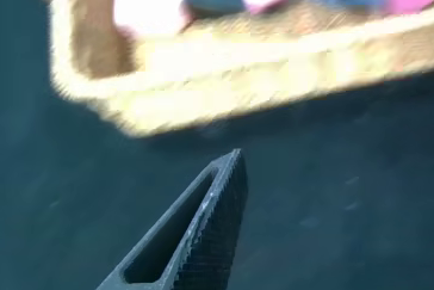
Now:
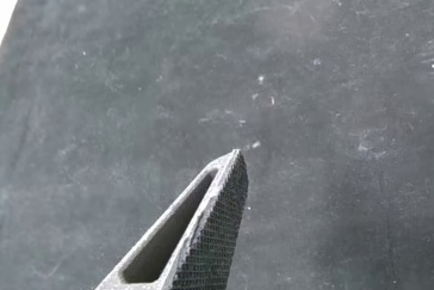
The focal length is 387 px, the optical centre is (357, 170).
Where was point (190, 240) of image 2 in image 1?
on the gripper
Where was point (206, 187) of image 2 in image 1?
on the gripper
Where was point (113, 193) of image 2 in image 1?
out of view
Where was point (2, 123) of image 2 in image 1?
out of view
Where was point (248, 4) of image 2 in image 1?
out of view
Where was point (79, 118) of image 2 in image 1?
out of view
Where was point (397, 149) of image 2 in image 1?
out of view
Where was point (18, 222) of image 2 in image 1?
out of view
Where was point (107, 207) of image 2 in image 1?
out of view
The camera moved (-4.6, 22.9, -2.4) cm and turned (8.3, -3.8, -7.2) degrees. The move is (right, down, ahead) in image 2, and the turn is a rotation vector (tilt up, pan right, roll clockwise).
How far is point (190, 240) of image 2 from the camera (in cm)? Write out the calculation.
Same point in image 1: it moves with the camera, so can't triangulate
Depth: about 8.4 cm
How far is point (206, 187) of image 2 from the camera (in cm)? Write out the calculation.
Same point in image 1: it moves with the camera, so can't triangulate
Depth: about 10.3 cm
